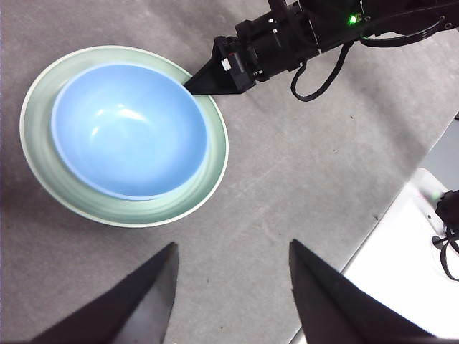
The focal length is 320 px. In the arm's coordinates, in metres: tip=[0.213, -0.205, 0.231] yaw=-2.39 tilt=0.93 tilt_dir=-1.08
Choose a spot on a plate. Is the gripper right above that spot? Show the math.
Plate: at (216, 153)
Going straight down, the gripper lands at: (162, 317)
Gap right in the picture ≈ 0.038 m
Gap up in the picture ≈ 0.166 m
Picture right, in the arm's axes = (cos(yaw), sin(yaw)) = (cos(-2.39), sin(-2.39)) = (-0.731, -0.683)
Picture up, in the arm's axes = (-sin(yaw), cos(yaw)) = (0.683, -0.731)
Move = gap right × picture right + gap up × picture up = 0.038 × (-0.731, -0.683) + 0.166 × (0.683, -0.731) = (0.086, -0.147) m
Goal = tip + move = (0.213, -0.205) + (0.086, -0.147) = (0.299, -0.352) m
Length of the move = √(0.086² + (-0.147)²) = 0.170 m
Lined up (within 0.02 m)? 0.170 ≥ 0.02, so no
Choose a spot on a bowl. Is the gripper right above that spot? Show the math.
Bowl: at (130, 129)
Going straight down, the gripper lands at: (162, 317)
Gap right in the picture ≈ -0.057 m
Gap up in the picture ≈ 0.181 m
Picture right, in the arm's axes = (cos(yaw), sin(yaw)) = (cos(-2.39), sin(-2.39)) = (-0.731, -0.683)
Picture up, in the arm's axes = (-sin(yaw), cos(yaw)) = (0.683, -0.731)
Move = gap right × picture right + gap up × picture up = -0.057 × (-0.731, -0.683) + 0.181 × (0.683, -0.731) = (0.165, -0.093) m
Goal = tip + move = (0.213, -0.205) + (0.165, -0.093) = (0.378, -0.298) m
Length of the move = √(0.165² + (-0.093)²) = 0.189 m
Lined up (within 0.02 m)? 0.189 ≥ 0.02, so no
